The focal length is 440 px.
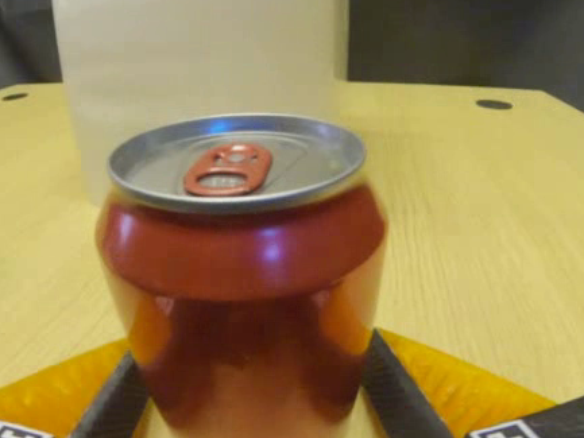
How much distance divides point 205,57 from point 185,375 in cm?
20.3

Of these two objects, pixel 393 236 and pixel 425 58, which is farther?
pixel 425 58

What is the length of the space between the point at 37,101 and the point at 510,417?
811 millimetres

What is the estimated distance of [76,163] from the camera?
0.372 meters

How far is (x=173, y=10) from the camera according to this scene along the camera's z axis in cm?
21.2

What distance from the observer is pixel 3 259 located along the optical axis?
21.9cm

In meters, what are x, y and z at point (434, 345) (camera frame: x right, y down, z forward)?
(0.060, 0.063, 0.168)

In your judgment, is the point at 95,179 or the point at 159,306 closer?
the point at 159,306

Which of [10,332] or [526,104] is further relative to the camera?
[526,104]

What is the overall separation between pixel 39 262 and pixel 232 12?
0.200 meters

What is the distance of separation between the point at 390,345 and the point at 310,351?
6.2 centimetres

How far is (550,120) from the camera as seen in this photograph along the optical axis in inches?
18.81

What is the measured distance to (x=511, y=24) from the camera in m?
0.593

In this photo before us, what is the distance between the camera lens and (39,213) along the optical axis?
27.6 cm

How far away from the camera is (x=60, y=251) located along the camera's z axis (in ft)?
0.766

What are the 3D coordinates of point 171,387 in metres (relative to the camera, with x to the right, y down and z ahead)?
(-0.028, 0.047, 0.094)

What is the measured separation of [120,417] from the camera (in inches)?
4.02
